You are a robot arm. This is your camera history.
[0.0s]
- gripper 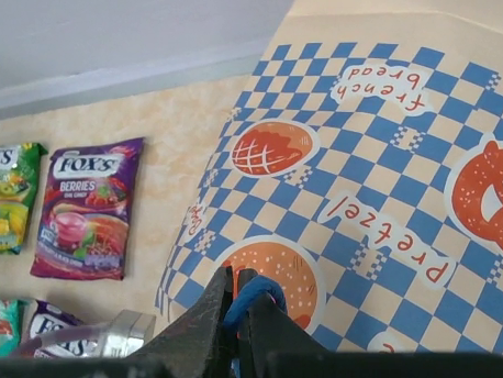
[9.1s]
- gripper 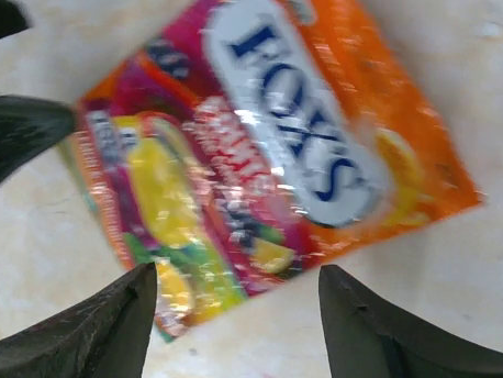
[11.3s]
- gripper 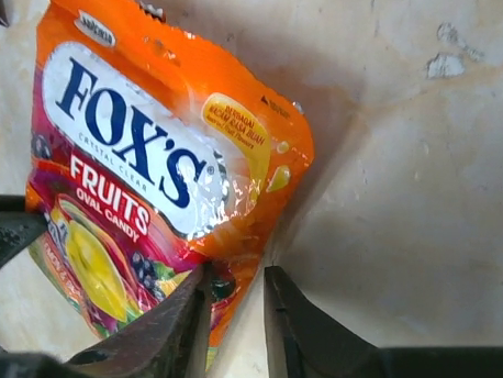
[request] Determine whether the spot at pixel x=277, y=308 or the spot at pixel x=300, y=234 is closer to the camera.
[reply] the spot at pixel x=277, y=308
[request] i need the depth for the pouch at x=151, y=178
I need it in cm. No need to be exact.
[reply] approx. 14 centimeters
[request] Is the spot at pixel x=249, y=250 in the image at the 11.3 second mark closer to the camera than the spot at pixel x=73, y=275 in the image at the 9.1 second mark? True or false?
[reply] true
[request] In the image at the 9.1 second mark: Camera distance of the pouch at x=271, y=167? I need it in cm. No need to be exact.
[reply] approx. 17 centimeters
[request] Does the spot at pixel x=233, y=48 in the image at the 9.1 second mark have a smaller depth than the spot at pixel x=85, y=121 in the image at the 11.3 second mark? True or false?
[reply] false
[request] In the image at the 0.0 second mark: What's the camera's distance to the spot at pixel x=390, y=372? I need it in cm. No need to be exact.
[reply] approx. 3 centimeters
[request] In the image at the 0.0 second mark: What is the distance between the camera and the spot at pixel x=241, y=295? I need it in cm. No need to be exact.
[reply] approx. 11 centimeters
